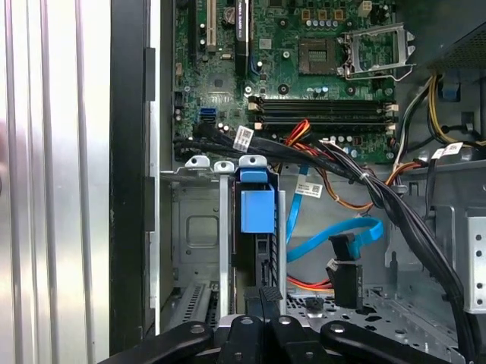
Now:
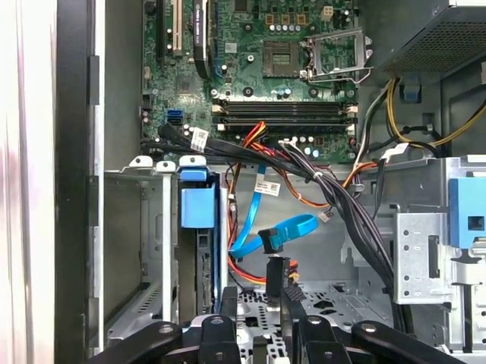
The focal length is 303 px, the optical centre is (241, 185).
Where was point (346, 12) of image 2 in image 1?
[385, 7]
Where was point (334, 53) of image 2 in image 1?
[372, 50]
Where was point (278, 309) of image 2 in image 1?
[320, 315]
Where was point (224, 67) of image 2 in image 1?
[260, 63]
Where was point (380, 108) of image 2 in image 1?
[419, 107]
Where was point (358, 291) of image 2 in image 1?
[397, 296]
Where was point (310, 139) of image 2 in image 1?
[349, 138]
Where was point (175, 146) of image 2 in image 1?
[215, 145]
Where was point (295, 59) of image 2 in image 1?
[332, 56]
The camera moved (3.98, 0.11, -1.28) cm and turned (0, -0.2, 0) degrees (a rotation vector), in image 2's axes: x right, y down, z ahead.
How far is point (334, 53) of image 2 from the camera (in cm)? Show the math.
Same point in image 1: (372, 50)
Lens distortion: small
Corrected for the turn = (372, 50) rotated by (0, 0.2, 0) degrees = (373, 50)
Disparity in x = 373 - 334 = 39 px
Pixels from centre = 373 - 241 = 132 px
Depth = (focal length · move right - pixels from centre · move ahead) / disparity = (303 · 3.98 - 132 · (-1.28)) / 39 = (1205.94 - (-168.96)) / 39 = 1374.9 / 39 = 35.3 cm
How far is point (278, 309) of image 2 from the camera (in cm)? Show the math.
Same point in image 1: (320, 315)
Lens distortion: small
Corrected for the turn = (320, 315) rotated by (0, 0.2, 0) degrees = (321, 315)
Disparity in x = 321 - 278 = 43 px
Pixels from centre = 321 - 241 = 80 px
Depth = (focal length · move right - pixels from centre · move ahead) / disparity = (303 · 3.98 - 80 · (-1.28)) / 43 = (1205.94 - (-102.4)) / 43 = 1308.34 / 43 = 30.4 cm
